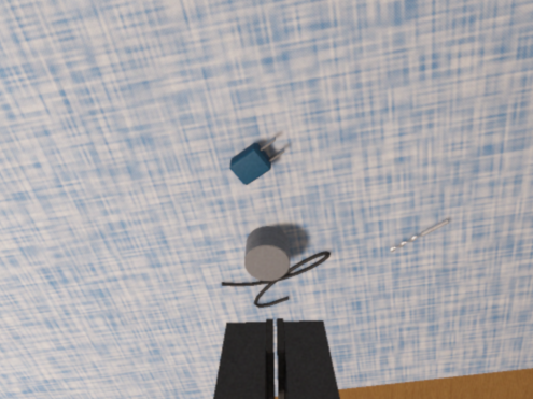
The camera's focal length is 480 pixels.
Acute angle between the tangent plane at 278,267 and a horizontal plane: 0°
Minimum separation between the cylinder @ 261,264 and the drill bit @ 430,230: 10 cm
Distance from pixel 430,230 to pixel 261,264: 16 cm
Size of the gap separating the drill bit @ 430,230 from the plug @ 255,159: 15 cm
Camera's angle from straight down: 31°
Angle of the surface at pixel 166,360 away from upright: 90°
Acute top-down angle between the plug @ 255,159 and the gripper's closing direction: 36°
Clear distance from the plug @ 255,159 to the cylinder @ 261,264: 5 cm
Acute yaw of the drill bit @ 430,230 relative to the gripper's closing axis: 35°
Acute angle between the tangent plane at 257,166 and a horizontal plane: 1°
